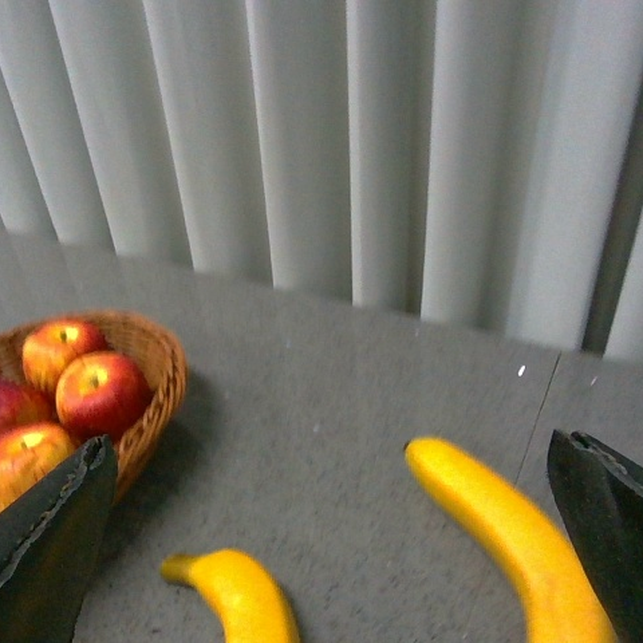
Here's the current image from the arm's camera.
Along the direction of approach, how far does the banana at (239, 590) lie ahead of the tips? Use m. 0.107 m in the pointing direction.
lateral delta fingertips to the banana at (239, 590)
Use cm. For the banana at (239, 590): 2.6 cm left.
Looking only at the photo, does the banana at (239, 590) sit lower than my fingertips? Yes.
